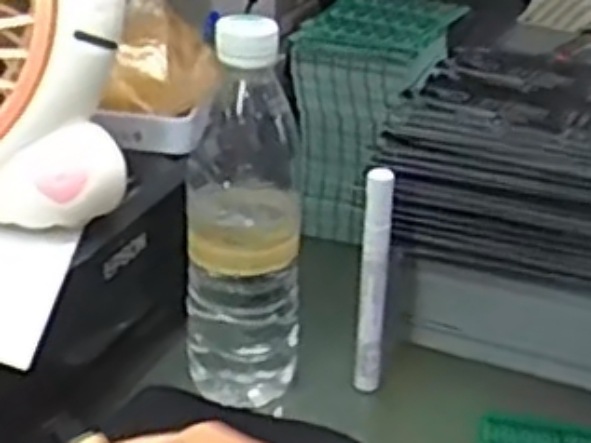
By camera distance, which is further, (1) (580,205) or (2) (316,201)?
(2) (316,201)

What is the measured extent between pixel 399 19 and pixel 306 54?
0.275ft

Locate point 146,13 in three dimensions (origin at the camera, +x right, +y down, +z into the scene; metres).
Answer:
(-0.093, -0.131, 0.715)

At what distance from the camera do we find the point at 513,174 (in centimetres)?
62.9

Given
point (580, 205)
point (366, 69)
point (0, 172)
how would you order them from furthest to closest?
point (366, 69), point (580, 205), point (0, 172)

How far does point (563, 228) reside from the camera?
2.059 feet

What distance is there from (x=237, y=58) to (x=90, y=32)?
7.7 centimetres

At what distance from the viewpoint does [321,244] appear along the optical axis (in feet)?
2.720

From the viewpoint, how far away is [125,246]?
2.031ft

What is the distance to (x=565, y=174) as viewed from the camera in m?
0.609

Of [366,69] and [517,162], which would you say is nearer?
[517,162]

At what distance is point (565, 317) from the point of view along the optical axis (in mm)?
658

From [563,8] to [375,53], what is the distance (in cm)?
64.0

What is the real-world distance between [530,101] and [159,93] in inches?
9.27

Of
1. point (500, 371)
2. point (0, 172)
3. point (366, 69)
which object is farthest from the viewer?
point (366, 69)

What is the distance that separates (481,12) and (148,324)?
32.62 inches

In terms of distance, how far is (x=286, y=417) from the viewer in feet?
2.099

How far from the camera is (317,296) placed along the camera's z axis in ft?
2.644

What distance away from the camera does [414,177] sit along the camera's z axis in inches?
26.14

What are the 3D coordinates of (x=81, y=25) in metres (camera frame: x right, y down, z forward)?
(-0.102, -0.094, 0.543)

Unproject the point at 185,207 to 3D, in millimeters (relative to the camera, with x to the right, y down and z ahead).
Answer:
(-61, -8, 623)

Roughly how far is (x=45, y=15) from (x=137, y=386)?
0.235 m

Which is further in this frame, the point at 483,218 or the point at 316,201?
the point at 316,201
